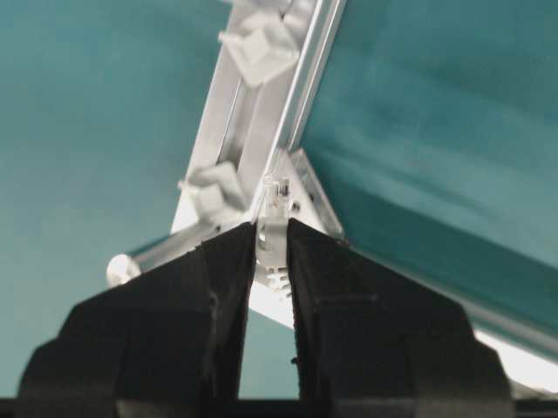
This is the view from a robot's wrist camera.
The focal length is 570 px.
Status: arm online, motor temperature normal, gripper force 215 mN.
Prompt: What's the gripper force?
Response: The gripper force is 215 mN.

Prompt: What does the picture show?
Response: A dark gripper holds a small pale piece near a pale rail-like assembly with white blocks, over a teal surface.

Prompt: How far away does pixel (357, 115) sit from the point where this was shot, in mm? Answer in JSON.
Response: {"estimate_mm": 204}

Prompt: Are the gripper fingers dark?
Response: Yes, they're dark.

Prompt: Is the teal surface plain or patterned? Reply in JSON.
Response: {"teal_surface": "plain"}

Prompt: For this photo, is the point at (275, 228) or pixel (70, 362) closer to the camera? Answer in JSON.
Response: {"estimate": "pixel (70, 362)"}

